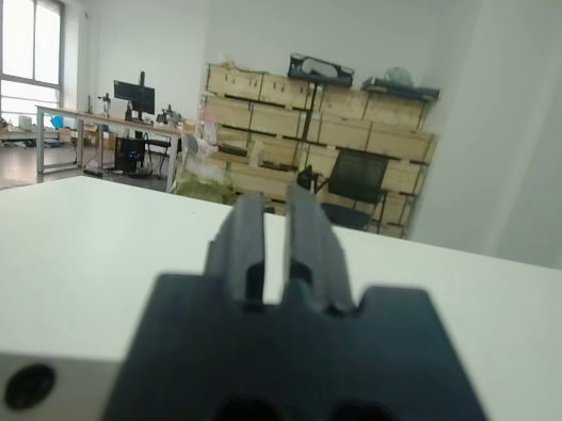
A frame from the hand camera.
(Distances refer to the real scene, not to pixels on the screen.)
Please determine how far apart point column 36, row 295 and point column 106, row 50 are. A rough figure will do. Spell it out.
four hundred fifty-nine centimetres
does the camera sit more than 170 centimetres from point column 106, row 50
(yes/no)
yes
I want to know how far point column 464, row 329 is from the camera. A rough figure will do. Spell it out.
thirty-five centimetres
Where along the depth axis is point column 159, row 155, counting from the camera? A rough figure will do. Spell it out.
three hundred eighty-three centimetres
